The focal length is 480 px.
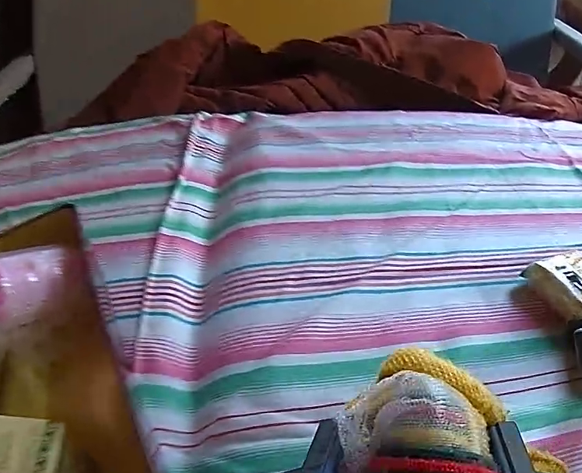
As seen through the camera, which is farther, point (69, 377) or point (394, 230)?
point (394, 230)

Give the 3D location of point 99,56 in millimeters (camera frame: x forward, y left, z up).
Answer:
(912, 424, 384)

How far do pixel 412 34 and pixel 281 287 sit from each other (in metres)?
0.446

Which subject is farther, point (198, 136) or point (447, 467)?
point (198, 136)

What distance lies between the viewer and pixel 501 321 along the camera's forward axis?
252 mm

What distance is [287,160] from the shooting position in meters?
0.393

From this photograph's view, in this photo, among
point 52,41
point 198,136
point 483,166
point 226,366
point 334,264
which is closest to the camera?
point 226,366

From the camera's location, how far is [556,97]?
554 mm

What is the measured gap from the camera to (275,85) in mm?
535

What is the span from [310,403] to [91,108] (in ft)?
1.710

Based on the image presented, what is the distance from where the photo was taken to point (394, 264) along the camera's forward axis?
292mm

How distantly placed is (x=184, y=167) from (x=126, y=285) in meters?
0.131

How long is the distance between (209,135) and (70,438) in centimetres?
31.6

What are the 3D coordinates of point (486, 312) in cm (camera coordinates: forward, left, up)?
(25.8, -11.3, -4.3)

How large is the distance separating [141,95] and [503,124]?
42.1 cm

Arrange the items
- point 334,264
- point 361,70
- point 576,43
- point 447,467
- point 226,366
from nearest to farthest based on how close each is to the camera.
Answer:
point 447,467
point 226,366
point 334,264
point 361,70
point 576,43

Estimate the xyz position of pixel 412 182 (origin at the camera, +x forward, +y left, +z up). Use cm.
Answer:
(36.4, -9.3, 4.3)

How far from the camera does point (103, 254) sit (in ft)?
1.052

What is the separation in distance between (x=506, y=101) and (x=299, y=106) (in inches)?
10.15

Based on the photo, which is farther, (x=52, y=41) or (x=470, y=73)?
(x=52, y=41)

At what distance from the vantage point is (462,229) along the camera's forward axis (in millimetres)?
320

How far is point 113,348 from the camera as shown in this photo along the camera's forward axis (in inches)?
7.52

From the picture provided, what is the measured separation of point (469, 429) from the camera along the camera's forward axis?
3.62 inches
